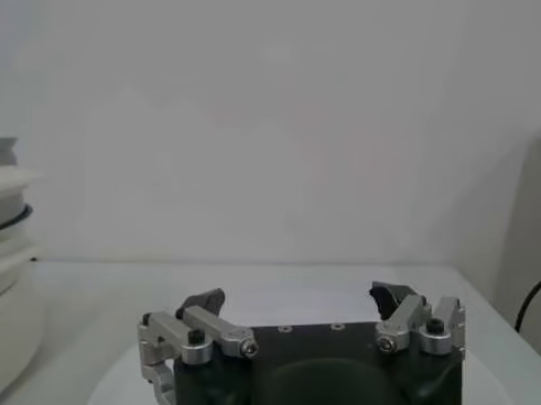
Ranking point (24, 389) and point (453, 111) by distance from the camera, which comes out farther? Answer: Point (453, 111).
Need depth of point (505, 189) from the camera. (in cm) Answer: Approximately 56.4cm.
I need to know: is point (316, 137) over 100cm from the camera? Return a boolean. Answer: False
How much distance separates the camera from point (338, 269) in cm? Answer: Approximately 59.5cm.
